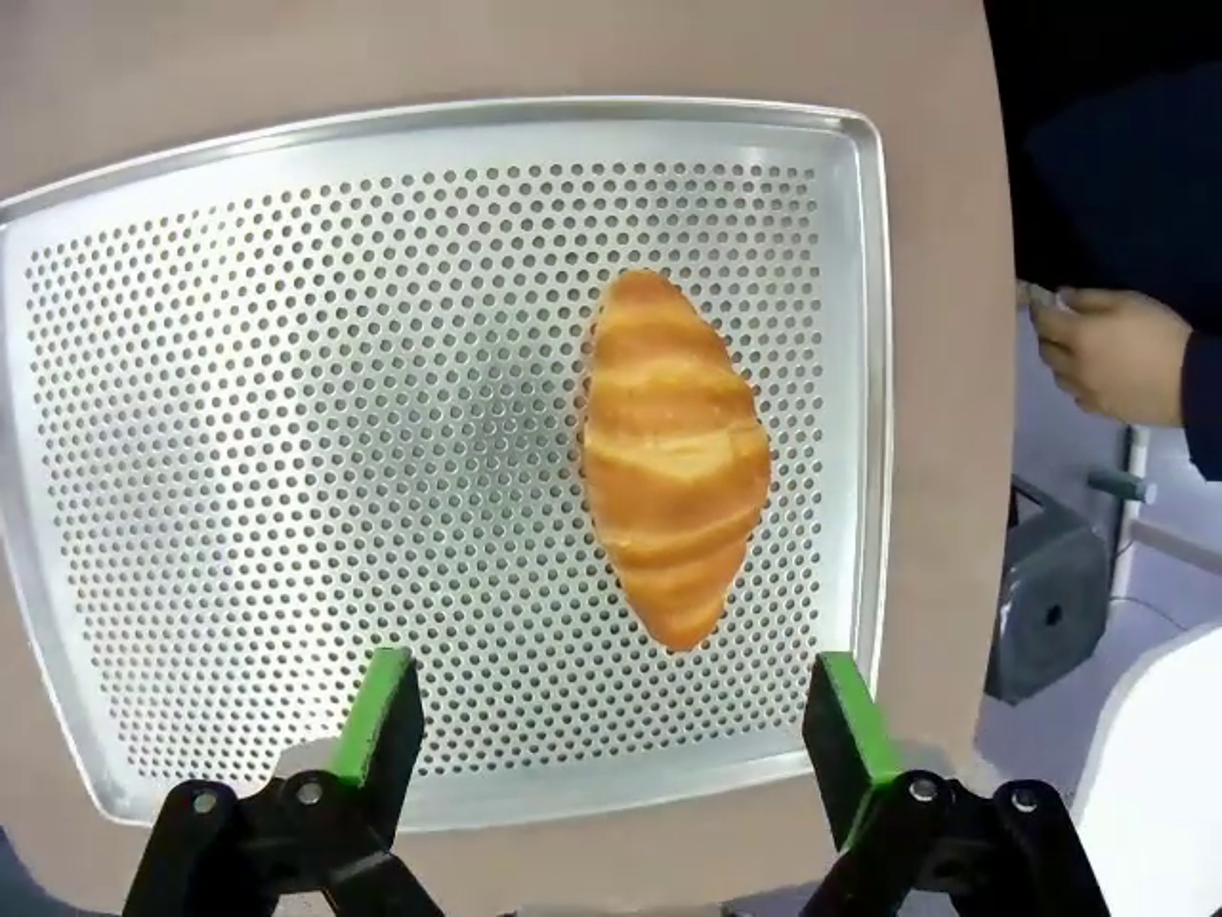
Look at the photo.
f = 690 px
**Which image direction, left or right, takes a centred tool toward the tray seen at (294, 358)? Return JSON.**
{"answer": "left"}

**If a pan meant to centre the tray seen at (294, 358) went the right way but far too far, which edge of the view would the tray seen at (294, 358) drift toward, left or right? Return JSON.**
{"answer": "right"}

